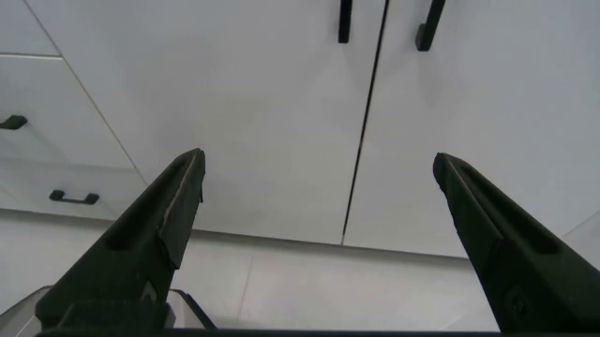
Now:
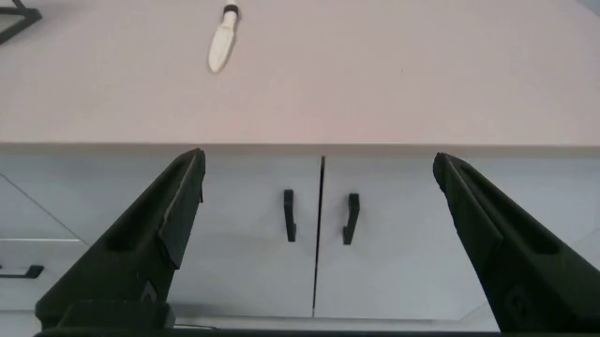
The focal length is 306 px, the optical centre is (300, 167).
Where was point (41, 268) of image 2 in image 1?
[26, 123]
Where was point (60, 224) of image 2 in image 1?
[41, 21]
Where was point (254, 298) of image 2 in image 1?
[274, 200]
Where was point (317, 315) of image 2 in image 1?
[346, 242]
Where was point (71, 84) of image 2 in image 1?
out of view
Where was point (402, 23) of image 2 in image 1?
out of view
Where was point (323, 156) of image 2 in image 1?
out of view
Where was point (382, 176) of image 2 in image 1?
out of view
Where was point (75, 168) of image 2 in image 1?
out of view
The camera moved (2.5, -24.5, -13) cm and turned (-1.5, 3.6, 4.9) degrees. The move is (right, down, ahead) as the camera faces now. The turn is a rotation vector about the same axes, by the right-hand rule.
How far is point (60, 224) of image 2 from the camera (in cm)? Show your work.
Match in image 1: (41, 21)
Lens distortion: small
Without the rotation = (41, 21) rotated by (1.5, -3.6, -4.9) degrees = (-11, 27)
Parallax in y = 27 - 224 = -197 px
Pixels from centre = 27 - 167 = -140 px
Depth = (focal length * move down - pixels from centre * move ahead) / parallax = (306 * (-24.5) - (-140) * (-13)) / (-197) = (-7497 - 1820) / (-197) = -9317 / (-197) = 47.3 cm
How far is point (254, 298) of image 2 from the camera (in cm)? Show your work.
Match in image 1: (274, 200)
Lens distortion: small
Without the rotation = (274, 200) rotated by (1.5, -3.6, -4.9) degrees = (257, 195)
Parallax in y = 195 - 298 = -103 px
Pixels from centre = 195 - 167 = 28 px
Depth = (focal length * move down - pixels from centre * move ahead) / parallax = (306 * (-24.5) - 28 * (-13)) / (-103) = (-7497 - (-364)) / (-103) = -7133 / (-103) = 69.3 cm
